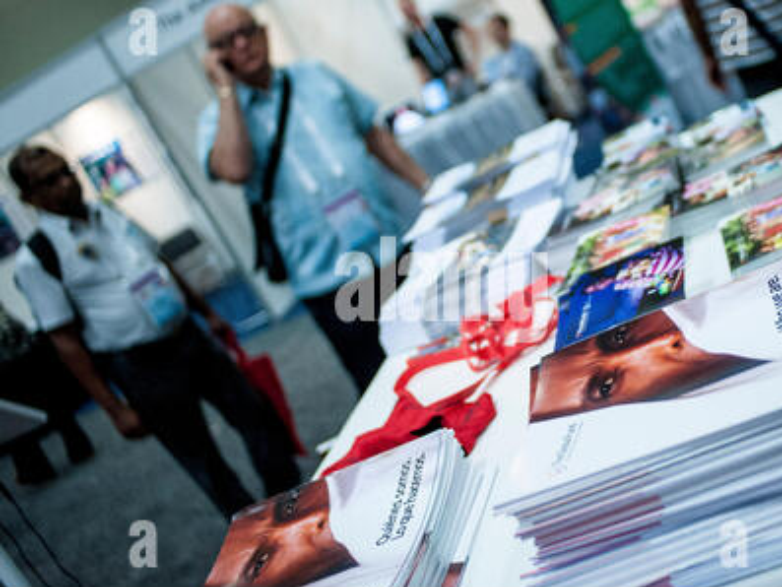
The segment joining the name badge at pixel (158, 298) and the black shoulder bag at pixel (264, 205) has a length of 0.4m.
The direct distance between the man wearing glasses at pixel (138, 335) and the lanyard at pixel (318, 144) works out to 0.8m.
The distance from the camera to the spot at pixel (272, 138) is 2.9m.
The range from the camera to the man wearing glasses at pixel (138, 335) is 3.0m.
